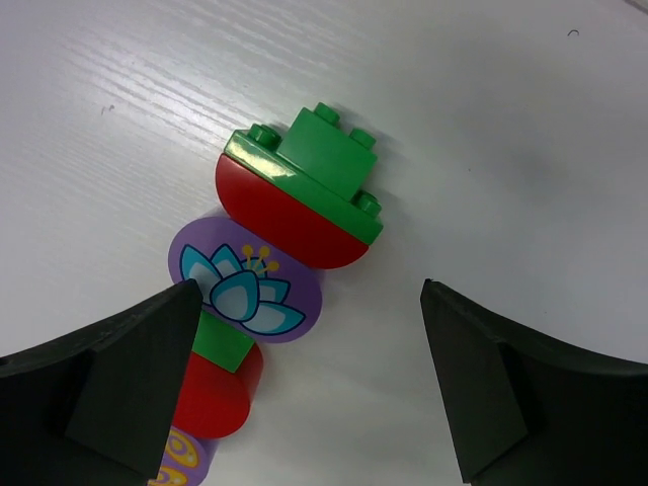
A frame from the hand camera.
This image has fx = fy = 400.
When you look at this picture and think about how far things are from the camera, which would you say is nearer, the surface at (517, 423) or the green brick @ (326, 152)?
the surface at (517, 423)
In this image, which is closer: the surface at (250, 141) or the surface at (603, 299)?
the surface at (250, 141)
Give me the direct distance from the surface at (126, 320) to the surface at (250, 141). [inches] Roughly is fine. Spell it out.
three inches
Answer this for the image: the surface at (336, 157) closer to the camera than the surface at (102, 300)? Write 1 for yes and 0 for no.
1
